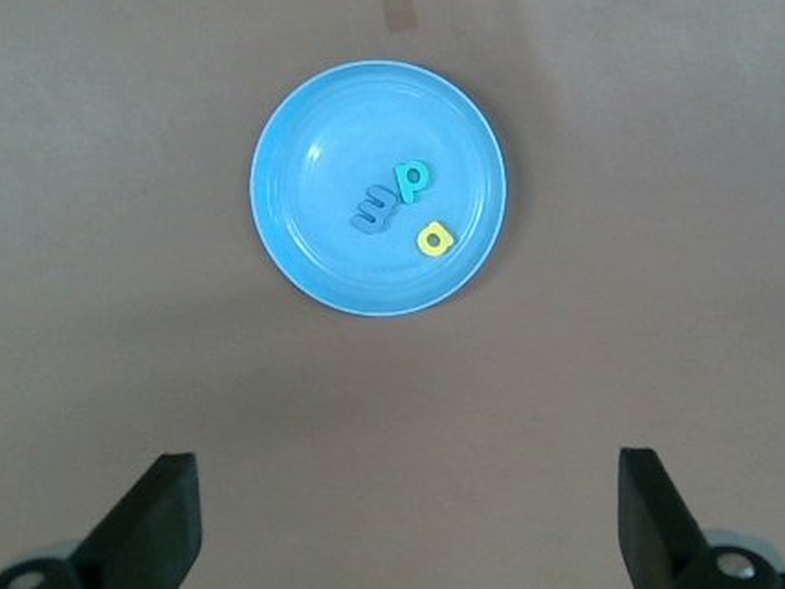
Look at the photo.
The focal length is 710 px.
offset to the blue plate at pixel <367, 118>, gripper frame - Left by 6 centimetres, up by 9 centimetres, forward by 41 centimetres.
